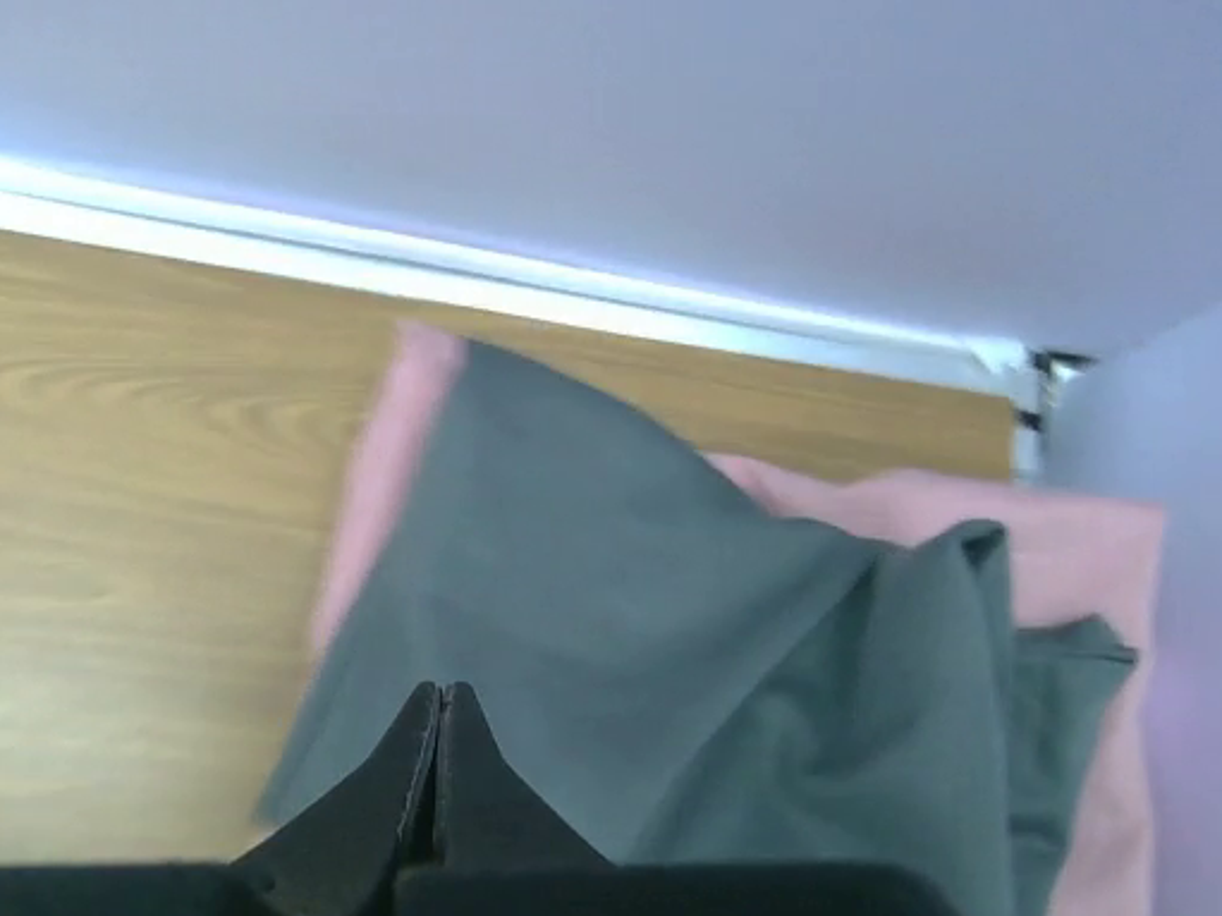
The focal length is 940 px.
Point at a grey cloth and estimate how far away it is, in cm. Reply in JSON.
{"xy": [716, 680], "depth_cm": 28.4}
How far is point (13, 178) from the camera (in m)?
0.380
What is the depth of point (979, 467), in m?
0.399
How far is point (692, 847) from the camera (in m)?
0.266
